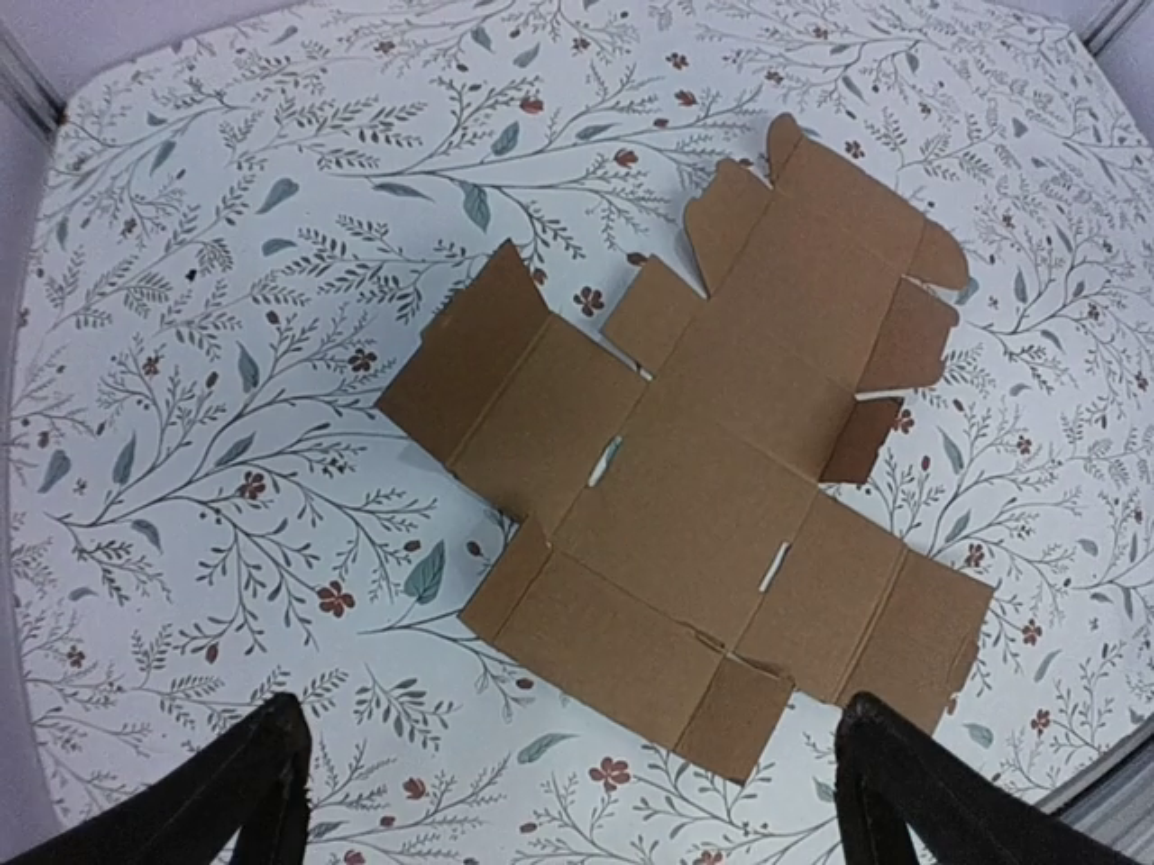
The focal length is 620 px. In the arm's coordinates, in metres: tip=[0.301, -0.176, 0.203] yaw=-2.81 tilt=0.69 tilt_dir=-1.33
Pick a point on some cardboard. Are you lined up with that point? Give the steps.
Cardboard: pixel (682, 581)
Going straight down, the gripper lands at: (544, 638)
Error right in the image ≈ 0.070 m
Error up in the image ≈ 0.027 m
Image right, in the arm's axes = (cos(yaw), sin(yaw)) = (cos(-2.81), sin(-2.81)) = (-0.946, -0.326)
Image up, in the arm's axes = (-sin(yaw), cos(yaw)) = (0.326, -0.946)
Move = error right × image right + error up × image up = 0.070 × (-0.946, -0.326) + 0.027 × (0.326, -0.946) = (-0.057, -0.048) m
Target = tip + move = (0.301, -0.176) + (-0.057, -0.048) = (0.244, -0.224) m
Distance to move = √((-0.057)² + (-0.048)²) = 0.075 m
Lined up (within 0.02 m)? 0.075 ≥ 0.02, so no
